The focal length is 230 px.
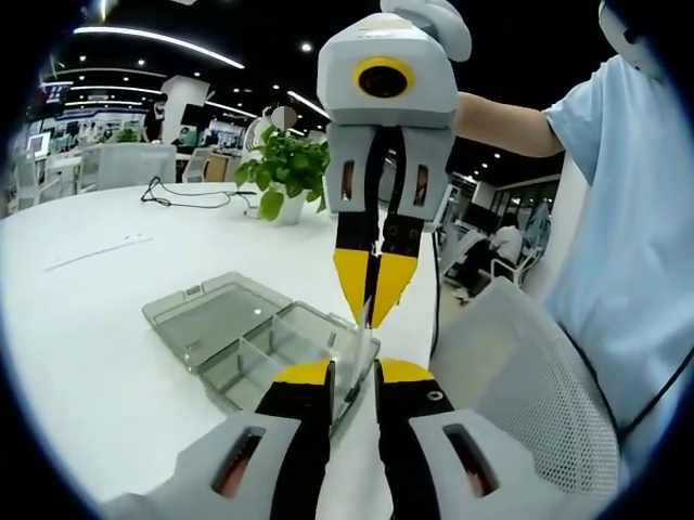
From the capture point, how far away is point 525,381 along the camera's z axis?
0.567 ft

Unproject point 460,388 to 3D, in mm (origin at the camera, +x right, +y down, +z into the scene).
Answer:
(144, 174, 247)

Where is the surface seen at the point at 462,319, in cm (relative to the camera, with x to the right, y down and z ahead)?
(18.8, 10.3, 35.0)

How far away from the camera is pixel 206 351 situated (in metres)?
0.17

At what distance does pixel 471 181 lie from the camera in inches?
201.75

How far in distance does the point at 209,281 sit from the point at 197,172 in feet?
9.33

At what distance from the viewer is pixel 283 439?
0.05 metres

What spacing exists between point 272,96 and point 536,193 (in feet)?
19.77

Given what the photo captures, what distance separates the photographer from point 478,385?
0.754 feet

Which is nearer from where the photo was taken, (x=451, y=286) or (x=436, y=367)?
(x=436, y=367)

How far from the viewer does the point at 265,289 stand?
29.5cm

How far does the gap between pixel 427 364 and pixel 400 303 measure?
16.8cm

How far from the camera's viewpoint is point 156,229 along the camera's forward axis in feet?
1.27

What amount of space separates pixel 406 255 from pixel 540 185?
503.6 cm

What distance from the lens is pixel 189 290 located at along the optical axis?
0.768 feet

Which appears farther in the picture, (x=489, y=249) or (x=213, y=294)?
(x=489, y=249)

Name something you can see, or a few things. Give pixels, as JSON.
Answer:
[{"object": "box", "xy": [240, 337]}, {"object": "clear divider", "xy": [363, 330]}, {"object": "white mesh chair", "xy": [521, 369]}]

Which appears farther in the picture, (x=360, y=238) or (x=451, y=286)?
(x=451, y=286)
